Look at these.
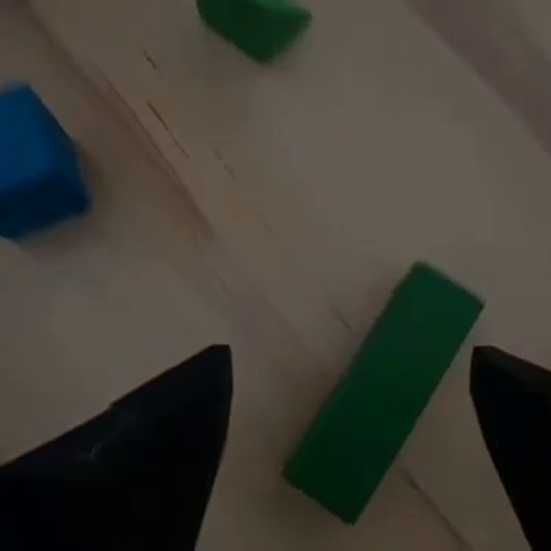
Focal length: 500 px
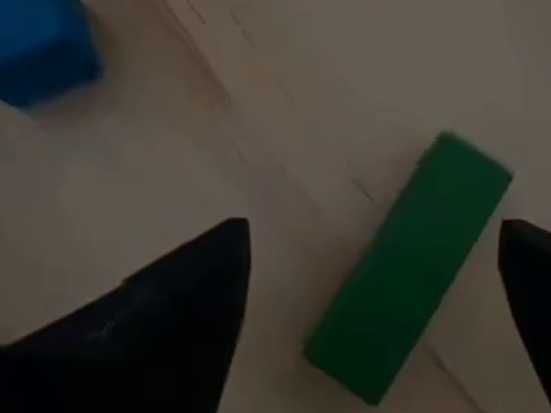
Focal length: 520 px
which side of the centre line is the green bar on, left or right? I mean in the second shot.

Right

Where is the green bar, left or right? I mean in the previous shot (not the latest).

Right

